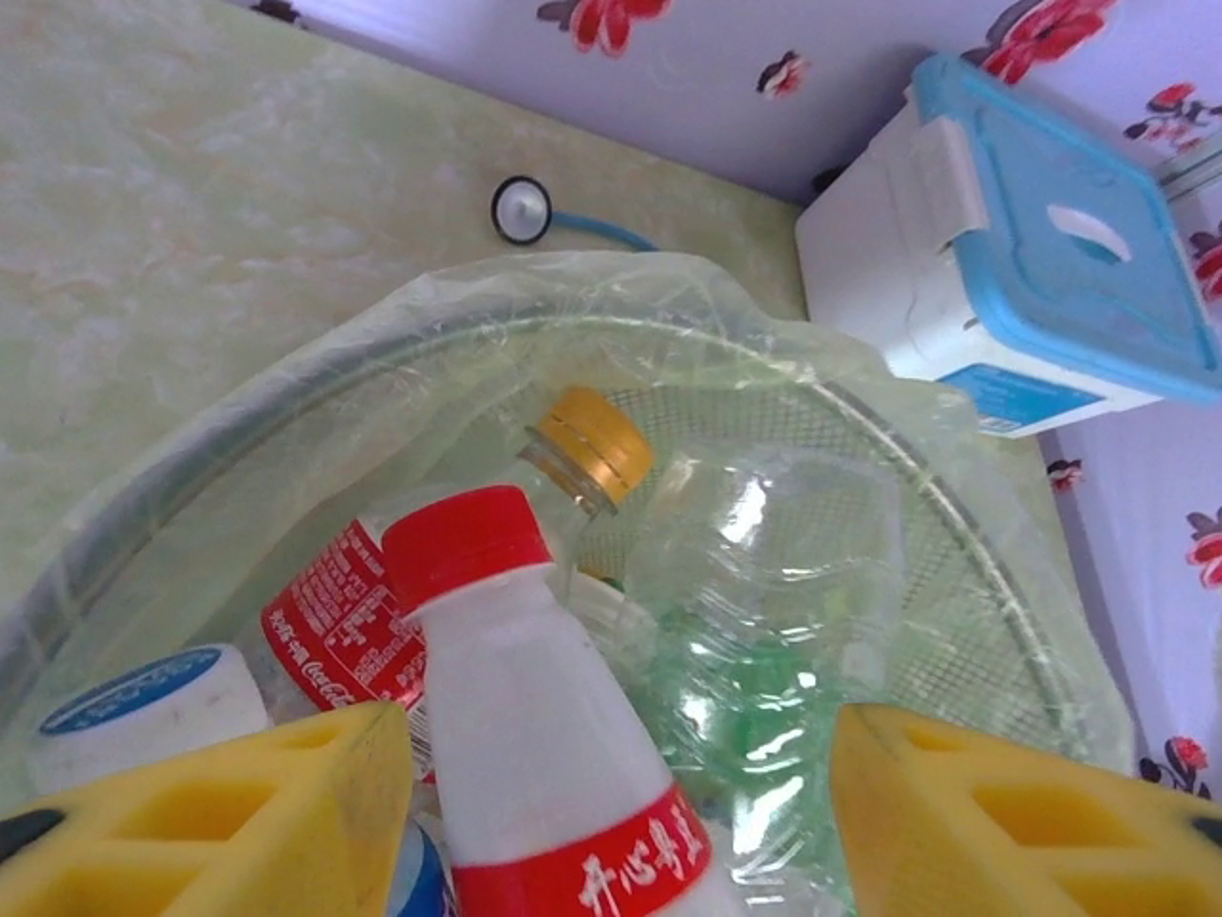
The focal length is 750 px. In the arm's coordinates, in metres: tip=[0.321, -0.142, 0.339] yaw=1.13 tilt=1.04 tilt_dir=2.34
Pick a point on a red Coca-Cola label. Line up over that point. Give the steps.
Red Coca-Cola label: pixel (344, 621)
Where the gripper would land: (501, 716)
Error right in the image ≈ -0.021 m
Error up in the image ≈ 0.021 m
Image right, in the arm's axes = (cos(yaw), sin(yaw)) = (cos(1.13), sin(1.13)) = (0.427, 0.904)
Image up, in the arm's axes = (-sin(yaw), cos(yaw)) = (-0.904, 0.427)
Move = error right × image right + error up × image up = -0.021 × (0.427, 0.904) + 0.021 × (-0.904, 0.427) = (-0.028, -0.010) m
Target = tip + move = (0.321, -0.142) + (-0.028, -0.010) = (0.293, -0.152) m
Length of the move = √((-0.028)² + (-0.010)²) = 0.030 m
Lined up before moving (within 0.02 m)? 0.030 ≥ 0.02, so no
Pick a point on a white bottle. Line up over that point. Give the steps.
White bottle: pixel (516, 707)
Where the gripper would land: (501, 716)
Error right in the image ≈ 0.002 m
Error up in the image ≈ 0.001 m
Image right, in the arm's axes = (cos(yaw), sin(yaw)) = (cos(1.13), sin(1.13)) = (0.427, 0.904)
Image up, in the arm's axes = (-sin(yaw), cos(yaw)) = (-0.904, 0.427)
Move = error right × image right + error up × image up = 0.002 × (0.427, 0.904) + 0.001 × (-0.904, 0.427) = (0.000, 0.002) m
Target = tip + move = (0.321, -0.142) + (0.000, 0.002) = (0.321, -0.140) m
Length of the move = √(0.000² + 0.002²) = 0.002 m
Lined up before moving (within 0.02 m)? 0.002 < 0.02, so yes
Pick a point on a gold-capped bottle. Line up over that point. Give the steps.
Gold-capped bottle: pixel (592, 444)
Where the gripper would land: (501, 716)
Error right in the image ≈ 0.029 m
Error up in the image ≈ 0.068 m
Image right, in the arm's axes = (cos(yaw), sin(yaw)) = (cos(1.13), sin(1.13)) = (0.427, 0.904)
Image up, in the arm's axes = (-sin(yaw), cos(yaw)) = (-0.904, 0.427)
Move = error right × image right + error up × image up = 0.029 × (0.427, 0.904) + 0.068 × (-0.904, 0.427) = (-0.049, 0.055) m
Target = tip + move = (0.321, -0.142) + (-0.049, 0.055) = (0.272, -0.087) m
Length of the move = √((-0.049)² + 0.055²) = 0.074 m
Lined up before moving (within 0.02 m)? 0.074 ≥ 0.02, so no
